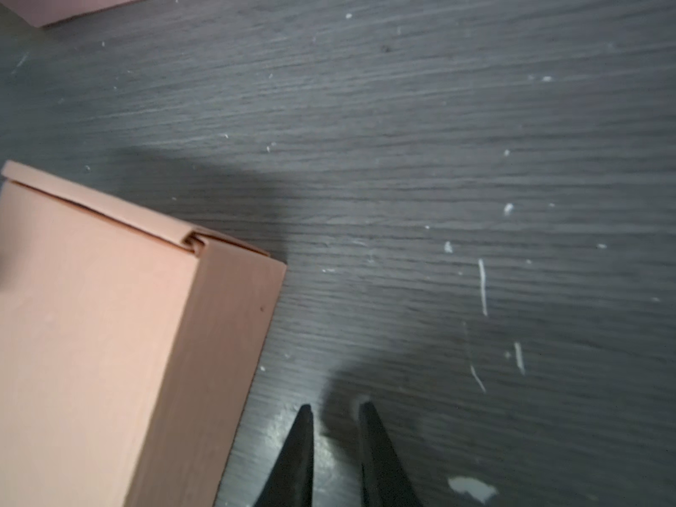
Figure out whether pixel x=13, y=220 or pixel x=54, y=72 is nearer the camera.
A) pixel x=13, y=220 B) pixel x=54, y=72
A) pixel x=13, y=220
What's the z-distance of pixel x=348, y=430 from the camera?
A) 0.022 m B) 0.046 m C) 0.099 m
C) 0.099 m
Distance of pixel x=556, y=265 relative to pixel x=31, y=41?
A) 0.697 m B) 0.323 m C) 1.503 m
B) 0.323 m
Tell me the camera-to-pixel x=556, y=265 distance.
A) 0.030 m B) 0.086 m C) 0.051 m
B) 0.086 m
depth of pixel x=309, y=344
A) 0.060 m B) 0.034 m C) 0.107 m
C) 0.107 m
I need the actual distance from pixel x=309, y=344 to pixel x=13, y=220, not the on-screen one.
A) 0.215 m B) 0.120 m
B) 0.120 m
